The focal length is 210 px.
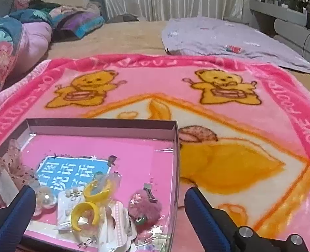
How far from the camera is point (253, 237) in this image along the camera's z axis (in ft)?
0.237

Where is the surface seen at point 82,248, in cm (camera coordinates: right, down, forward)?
(-7.7, 14.3, 19.4)

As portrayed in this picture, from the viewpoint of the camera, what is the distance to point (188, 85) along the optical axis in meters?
0.525

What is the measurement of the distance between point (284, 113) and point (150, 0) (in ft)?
8.110

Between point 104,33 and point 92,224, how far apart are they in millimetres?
1272

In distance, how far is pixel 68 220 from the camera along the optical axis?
213 mm

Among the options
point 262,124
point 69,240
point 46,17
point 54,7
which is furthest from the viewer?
point 54,7

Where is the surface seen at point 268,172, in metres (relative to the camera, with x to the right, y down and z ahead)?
(0.188, 0.070, 0.288)

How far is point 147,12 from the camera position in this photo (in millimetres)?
2397

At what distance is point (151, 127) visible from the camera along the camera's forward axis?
34.8 cm

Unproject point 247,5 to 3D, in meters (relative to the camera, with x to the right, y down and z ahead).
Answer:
(1.394, -1.653, 2.294)

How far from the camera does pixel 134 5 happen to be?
2347 millimetres

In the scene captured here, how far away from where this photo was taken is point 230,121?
39.7 cm

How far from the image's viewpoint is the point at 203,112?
42.3cm

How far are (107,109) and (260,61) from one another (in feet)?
1.992

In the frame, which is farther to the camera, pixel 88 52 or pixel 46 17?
pixel 46 17

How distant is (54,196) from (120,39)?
957 millimetres

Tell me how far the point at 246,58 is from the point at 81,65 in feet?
2.005

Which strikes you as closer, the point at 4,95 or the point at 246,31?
the point at 4,95

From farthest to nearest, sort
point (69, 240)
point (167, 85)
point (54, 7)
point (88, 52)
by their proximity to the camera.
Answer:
1. point (54, 7)
2. point (88, 52)
3. point (167, 85)
4. point (69, 240)

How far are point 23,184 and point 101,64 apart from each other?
19.88 inches

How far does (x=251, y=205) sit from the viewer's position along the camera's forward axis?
24.3cm

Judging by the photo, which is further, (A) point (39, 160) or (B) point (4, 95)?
(B) point (4, 95)
